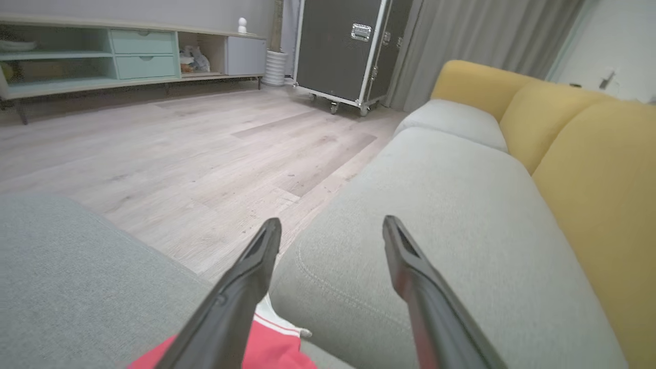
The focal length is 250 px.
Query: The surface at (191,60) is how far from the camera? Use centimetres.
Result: approximately 204.4 centimetres
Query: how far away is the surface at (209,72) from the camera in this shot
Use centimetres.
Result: approximately 218.7 centimetres
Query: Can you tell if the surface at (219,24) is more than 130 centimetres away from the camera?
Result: yes
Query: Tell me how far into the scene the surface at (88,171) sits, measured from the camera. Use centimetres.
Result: approximately 101.8 centimetres
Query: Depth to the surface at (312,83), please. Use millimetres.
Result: approximately 2308 millimetres
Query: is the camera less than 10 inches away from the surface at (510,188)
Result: no
